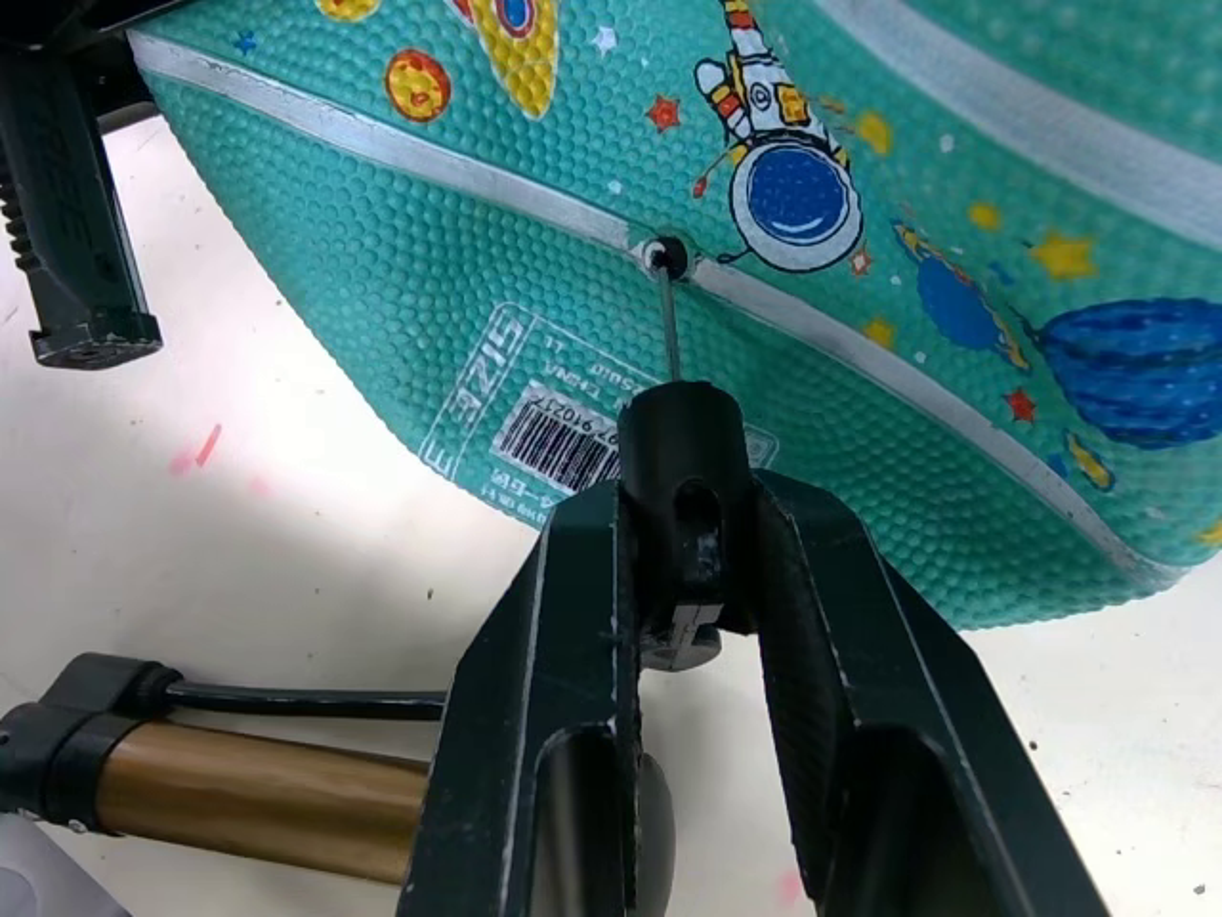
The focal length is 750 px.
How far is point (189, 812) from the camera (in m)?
0.19
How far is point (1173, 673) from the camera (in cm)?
16.8
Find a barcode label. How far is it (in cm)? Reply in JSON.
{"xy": [554, 438], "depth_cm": 13.5}
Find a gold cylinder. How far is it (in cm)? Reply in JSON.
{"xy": [312, 807], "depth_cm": 18.8}
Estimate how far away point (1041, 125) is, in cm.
6.1
